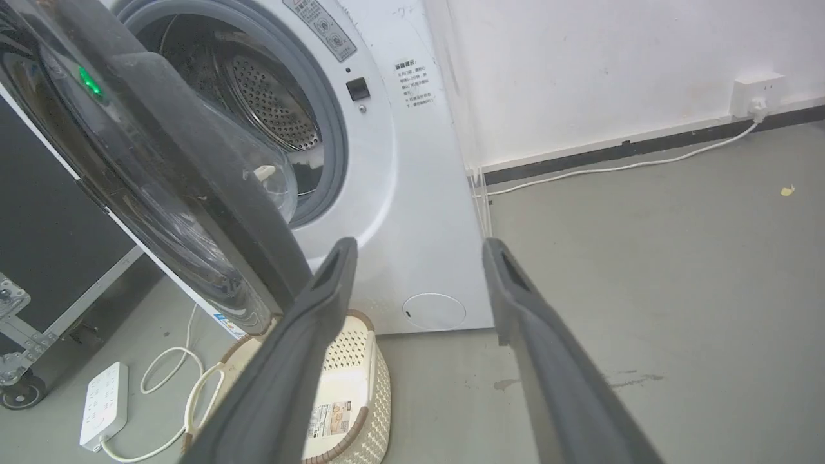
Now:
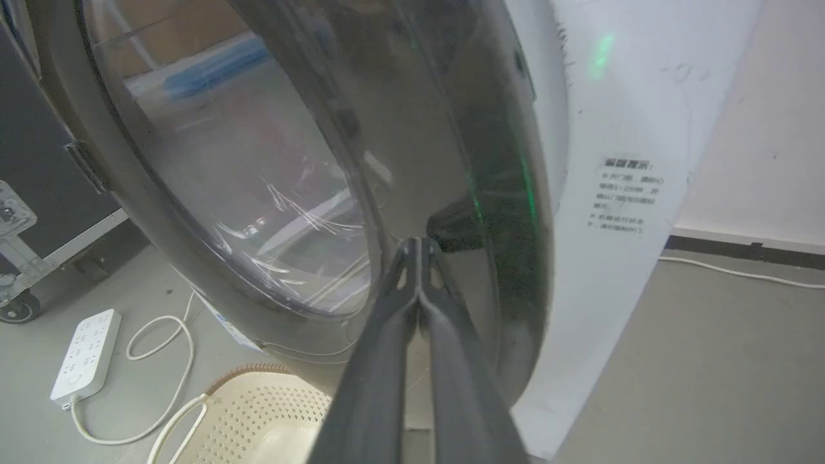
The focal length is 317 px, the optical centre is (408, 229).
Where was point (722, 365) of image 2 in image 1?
[618, 231]
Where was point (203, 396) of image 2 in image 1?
[219, 364]
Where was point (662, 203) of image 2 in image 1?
[431, 80]
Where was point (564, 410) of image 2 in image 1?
[477, 264]
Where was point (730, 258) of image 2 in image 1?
[613, 160]
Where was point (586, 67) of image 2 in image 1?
[363, 23]
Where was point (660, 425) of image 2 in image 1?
[580, 283]
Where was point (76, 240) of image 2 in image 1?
[69, 311]
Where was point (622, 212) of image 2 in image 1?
[418, 92]
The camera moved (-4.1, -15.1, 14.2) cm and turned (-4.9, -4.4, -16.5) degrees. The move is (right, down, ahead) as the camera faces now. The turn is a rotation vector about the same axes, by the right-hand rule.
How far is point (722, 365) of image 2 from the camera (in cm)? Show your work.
In image 1: (618, 231)
Lens distortion: too large to triangulate
Depth by eye ≈ 52.1 cm
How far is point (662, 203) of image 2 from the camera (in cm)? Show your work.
In image 1: (431, 80)
Lens distortion: small
Corrected for the turn = (431, 80) rotated by (4.9, 4.4, 16.5) degrees = (505, 61)
Disparity in x = 505 - 662 = -157 px
Pixels from centre = 505 - 408 = 97 px
Depth = (focal length * move right - pixels from centre * move ahead) / disparity = (317 * (-4.1) - 97 * 14.2) / (-157) = (-1299.7 - 1377.4) / (-157) = -2677.1 / (-157) = 17.1 cm
